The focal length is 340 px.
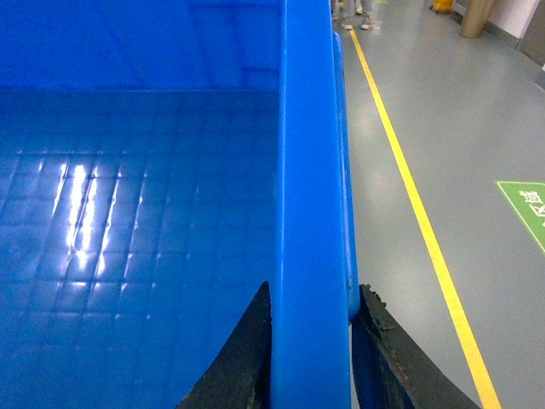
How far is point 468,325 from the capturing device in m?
1.217

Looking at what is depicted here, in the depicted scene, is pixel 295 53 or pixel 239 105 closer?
pixel 295 53

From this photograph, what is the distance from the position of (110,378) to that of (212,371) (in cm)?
18.6

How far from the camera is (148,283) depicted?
0.233 meters

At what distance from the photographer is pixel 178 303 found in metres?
0.225

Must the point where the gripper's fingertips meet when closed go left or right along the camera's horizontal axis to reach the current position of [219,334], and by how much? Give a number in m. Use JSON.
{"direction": "left", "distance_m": 0.048}

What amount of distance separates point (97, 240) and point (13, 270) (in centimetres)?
6.0

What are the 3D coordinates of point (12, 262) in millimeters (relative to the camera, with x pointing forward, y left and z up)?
(244, 192, -37)

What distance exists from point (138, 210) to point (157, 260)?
46 millimetres

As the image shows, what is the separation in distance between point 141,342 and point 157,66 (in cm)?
20.2

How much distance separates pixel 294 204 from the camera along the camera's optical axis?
0.263 feet

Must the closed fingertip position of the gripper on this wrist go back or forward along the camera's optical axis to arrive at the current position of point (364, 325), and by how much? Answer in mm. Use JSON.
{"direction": "back", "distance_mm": 25}

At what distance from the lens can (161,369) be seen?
0.689 ft

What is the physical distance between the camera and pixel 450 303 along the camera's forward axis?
127.6cm

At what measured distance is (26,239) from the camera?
0.826 feet

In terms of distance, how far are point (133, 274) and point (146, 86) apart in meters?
0.159

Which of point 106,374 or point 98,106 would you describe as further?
point 98,106

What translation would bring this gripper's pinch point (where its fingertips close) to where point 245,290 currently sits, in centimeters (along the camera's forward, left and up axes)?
(12.6, 3.2, -2.9)

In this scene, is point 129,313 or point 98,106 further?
point 98,106

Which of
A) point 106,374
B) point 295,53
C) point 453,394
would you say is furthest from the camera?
point 106,374

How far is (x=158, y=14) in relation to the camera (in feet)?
0.728

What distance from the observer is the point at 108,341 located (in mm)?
218

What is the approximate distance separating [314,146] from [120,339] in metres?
0.199

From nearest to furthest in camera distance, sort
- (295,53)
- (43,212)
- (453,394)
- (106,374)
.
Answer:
(453,394) < (295,53) < (106,374) < (43,212)

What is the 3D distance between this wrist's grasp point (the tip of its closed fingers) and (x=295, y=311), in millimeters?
30

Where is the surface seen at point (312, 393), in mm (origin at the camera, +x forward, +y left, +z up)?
(66, -6, -35)

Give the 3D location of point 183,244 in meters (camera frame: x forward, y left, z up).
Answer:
(0.245, 0.069, -0.023)
